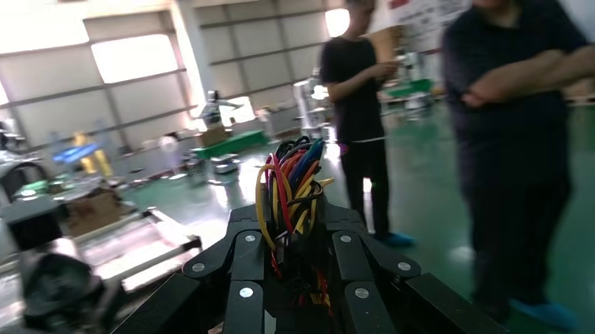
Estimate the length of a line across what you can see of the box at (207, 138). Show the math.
Actual span ≈ 52.9 cm
Endpoints: (197, 142), (224, 132)
Apparent span = sqrt((224 - 197)^2 + (142 - 132)^2) = 29 px
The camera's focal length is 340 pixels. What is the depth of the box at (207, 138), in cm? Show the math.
Depth = focal length * actual span / apparent span = 340 * 52.9 / 29 = 620.2 cm
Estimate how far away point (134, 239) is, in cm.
145.0
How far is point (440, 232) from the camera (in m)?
2.520
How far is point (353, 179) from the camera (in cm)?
233.7
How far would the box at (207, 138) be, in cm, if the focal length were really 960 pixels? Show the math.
Depth = focal length * actual span / apparent span = 960 * 52.9 / 29 = 1751.2 cm
